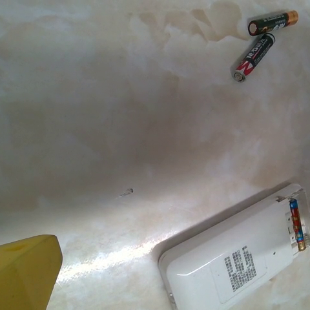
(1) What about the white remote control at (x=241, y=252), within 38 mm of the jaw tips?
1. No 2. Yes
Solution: 1.
